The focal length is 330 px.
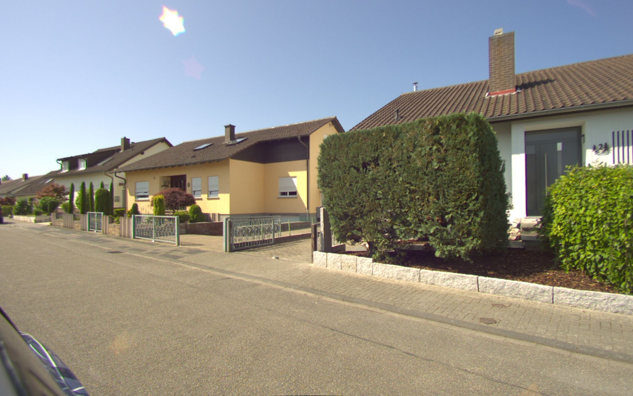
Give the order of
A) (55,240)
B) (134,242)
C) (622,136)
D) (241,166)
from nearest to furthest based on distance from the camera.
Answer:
1. (622,136)
2. (134,242)
3. (55,240)
4. (241,166)

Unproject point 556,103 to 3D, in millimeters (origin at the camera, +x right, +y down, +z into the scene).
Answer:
(6481, -2412, 8727)

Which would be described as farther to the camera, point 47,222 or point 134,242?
point 47,222

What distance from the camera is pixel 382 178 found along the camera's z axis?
652 cm

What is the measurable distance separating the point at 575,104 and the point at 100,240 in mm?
17791

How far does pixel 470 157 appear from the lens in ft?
18.0

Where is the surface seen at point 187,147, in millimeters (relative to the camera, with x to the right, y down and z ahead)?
(-10619, -4113, 28028)

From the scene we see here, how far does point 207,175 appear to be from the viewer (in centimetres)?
2051

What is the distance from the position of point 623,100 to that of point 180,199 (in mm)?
18765

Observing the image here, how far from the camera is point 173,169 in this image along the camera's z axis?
73.3ft

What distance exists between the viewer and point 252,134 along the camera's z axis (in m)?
24.7

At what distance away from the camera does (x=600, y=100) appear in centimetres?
802

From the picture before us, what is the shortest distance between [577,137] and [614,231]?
18.9ft

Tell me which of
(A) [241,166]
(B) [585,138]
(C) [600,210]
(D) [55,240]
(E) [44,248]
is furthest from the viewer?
(A) [241,166]

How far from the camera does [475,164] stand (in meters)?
5.43

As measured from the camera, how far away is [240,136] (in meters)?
25.5

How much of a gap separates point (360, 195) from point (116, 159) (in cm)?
3718

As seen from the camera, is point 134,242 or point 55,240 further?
point 55,240

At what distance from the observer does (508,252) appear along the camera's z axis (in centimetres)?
652

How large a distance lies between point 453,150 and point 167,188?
2187 cm

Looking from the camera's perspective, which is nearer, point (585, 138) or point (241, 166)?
point (585, 138)

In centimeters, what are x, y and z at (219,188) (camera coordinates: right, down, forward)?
(-558, -49, 1988)

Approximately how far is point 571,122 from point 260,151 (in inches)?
660
